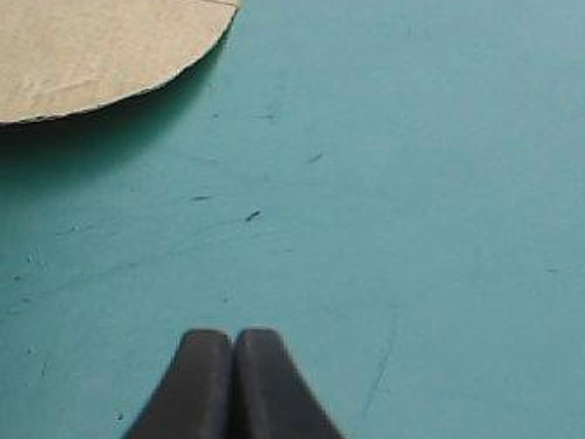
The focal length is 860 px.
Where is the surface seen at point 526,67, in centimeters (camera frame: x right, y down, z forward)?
(8.9, -5.9, 33.6)

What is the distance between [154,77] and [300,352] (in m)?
0.112

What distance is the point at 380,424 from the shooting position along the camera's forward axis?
0.878ft

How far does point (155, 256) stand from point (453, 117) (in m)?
0.122

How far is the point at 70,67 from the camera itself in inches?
11.98

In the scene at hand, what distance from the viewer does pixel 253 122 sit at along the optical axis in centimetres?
31.0

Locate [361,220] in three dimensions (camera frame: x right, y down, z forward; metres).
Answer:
(0.023, 0.000, 0.297)

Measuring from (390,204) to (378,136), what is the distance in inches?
1.09

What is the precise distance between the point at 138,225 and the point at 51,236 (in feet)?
0.095

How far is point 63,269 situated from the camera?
0.276 metres

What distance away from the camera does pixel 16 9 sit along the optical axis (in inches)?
12.41

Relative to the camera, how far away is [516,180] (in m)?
0.312

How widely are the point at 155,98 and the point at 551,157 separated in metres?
0.144

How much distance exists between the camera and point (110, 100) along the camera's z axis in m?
0.298

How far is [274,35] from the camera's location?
328mm

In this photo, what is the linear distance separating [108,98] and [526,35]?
0.542 ft

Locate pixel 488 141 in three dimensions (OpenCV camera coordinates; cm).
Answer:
(7.1, -2.8, 31.8)

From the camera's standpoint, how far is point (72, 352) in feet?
0.868
